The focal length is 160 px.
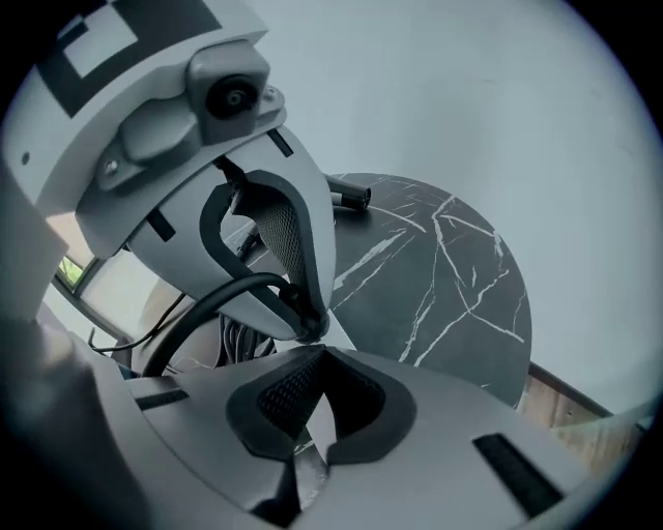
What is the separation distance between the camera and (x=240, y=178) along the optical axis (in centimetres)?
7.3

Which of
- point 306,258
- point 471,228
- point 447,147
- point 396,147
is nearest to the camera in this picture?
point 306,258

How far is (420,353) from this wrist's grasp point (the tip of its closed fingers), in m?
0.087

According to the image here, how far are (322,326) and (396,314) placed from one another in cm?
8.0

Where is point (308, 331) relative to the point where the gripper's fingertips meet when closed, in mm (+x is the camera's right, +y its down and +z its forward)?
(-10, -5, 5)

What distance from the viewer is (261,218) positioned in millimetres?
109

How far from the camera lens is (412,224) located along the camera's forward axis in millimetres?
241

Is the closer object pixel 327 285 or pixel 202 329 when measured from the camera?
pixel 327 285

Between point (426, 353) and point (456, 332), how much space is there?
0.038 m

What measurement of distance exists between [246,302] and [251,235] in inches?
8.94

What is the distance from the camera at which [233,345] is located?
0.453ft

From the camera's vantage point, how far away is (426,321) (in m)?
0.132

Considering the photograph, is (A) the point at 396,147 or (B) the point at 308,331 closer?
(B) the point at 308,331

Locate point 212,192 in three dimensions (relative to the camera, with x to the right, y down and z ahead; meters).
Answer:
(-0.060, -0.038, 0.064)

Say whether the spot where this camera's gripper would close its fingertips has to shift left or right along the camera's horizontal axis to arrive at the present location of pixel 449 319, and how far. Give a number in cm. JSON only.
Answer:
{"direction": "right", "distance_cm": 12.3}

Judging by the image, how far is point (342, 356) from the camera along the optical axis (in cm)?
7.5

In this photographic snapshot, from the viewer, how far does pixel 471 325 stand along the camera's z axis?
0.380ft

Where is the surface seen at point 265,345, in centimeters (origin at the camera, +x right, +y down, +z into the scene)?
(-6.7, 8.0, 14.5)

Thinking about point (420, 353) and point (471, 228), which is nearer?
point (420, 353)

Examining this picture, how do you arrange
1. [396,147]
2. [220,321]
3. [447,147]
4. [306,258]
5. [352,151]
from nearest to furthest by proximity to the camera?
1. [306,258]
2. [220,321]
3. [447,147]
4. [396,147]
5. [352,151]

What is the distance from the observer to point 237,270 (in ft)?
0.261

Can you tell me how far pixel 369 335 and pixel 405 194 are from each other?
333 millimetres

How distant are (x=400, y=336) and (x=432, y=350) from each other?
31mm

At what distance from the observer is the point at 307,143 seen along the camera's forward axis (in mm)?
572

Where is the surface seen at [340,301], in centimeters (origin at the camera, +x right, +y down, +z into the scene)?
(1.1, 3.7, 16.7)

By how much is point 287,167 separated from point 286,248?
0.177 feet

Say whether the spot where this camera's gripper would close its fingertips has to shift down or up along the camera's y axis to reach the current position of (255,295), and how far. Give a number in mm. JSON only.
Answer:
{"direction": "up", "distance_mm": 37}
